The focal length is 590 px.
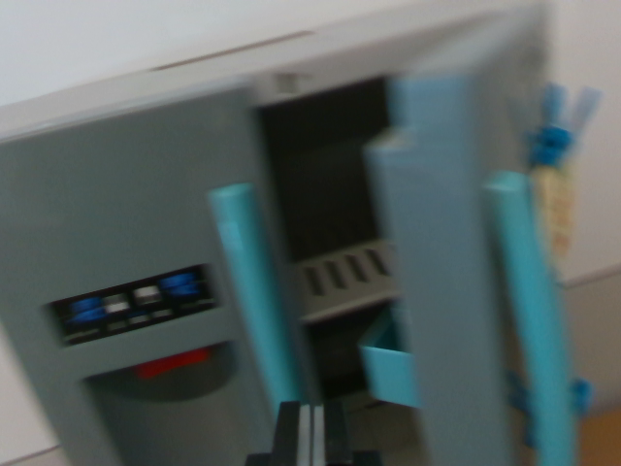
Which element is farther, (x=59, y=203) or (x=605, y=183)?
(x=605, y=183)

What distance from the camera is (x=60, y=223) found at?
0.27m

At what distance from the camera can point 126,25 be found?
1.535 ft

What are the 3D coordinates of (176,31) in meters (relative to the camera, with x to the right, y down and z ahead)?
(-0.110, -0.166, 0.476)

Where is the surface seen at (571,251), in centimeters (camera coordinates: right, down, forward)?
(25.5, 1.2, 59.3)

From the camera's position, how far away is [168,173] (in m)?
0.28

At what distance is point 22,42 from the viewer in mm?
458

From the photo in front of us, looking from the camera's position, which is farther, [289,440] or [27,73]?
[27,73]

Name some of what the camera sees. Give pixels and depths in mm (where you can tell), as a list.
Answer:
- grey toy fridge (126,214): 277 mm
- dark control panel (136,301)
- light blue handle (254,282)
- slotted grey shelf (344,277)

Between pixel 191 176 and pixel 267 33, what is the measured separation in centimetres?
25.1

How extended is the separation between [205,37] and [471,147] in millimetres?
335

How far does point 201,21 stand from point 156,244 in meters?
0.26

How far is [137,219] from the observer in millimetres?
279

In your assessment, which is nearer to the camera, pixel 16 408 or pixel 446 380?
pixel 446 380

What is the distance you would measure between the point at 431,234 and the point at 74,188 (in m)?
0.16

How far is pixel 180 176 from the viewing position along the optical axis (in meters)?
0.28

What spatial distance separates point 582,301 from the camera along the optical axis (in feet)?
2.03

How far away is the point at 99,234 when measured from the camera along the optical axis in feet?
0.91
